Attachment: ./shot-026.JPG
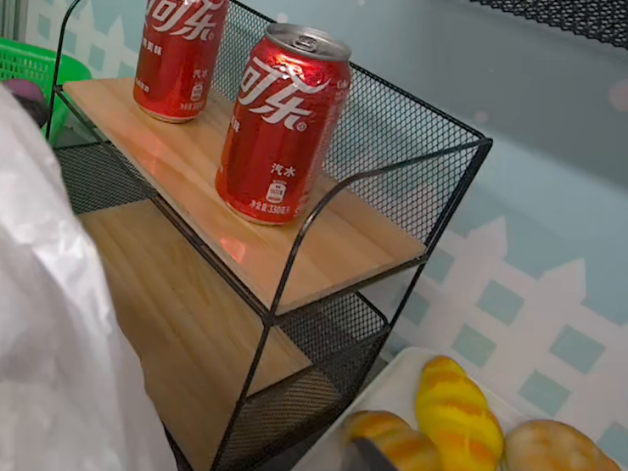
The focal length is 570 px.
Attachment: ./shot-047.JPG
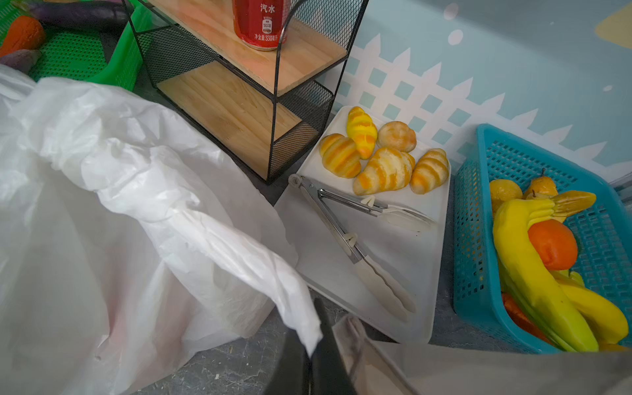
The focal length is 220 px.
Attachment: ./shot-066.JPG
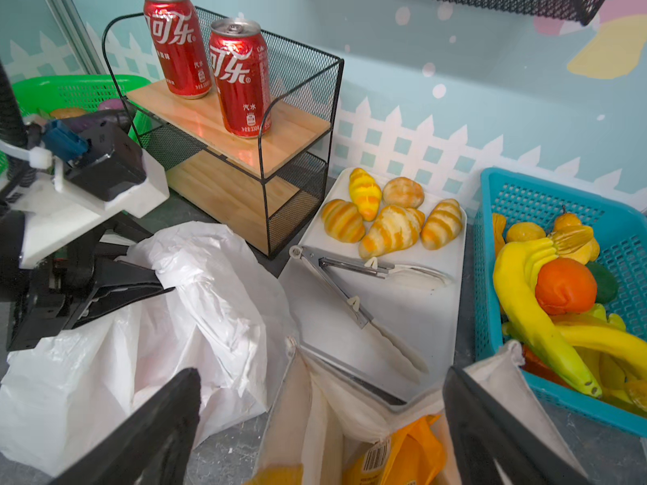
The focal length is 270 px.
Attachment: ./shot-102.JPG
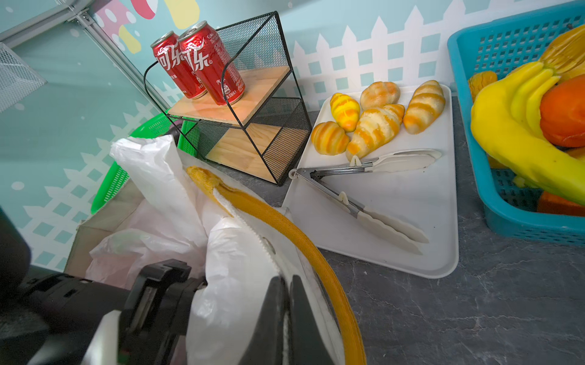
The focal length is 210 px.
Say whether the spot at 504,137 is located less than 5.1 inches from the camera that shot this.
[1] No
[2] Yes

[1]

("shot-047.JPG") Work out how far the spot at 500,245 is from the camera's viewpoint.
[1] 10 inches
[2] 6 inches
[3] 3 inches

[1]

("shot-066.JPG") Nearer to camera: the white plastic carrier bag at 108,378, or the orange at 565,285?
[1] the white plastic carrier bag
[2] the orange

[1]

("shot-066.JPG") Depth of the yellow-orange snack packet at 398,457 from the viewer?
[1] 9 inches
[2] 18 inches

[1]

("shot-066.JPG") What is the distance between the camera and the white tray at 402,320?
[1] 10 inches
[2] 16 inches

[2]

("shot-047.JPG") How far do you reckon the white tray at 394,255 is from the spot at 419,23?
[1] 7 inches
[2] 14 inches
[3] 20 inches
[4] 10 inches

[2]

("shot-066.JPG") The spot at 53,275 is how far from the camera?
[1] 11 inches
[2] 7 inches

[2]

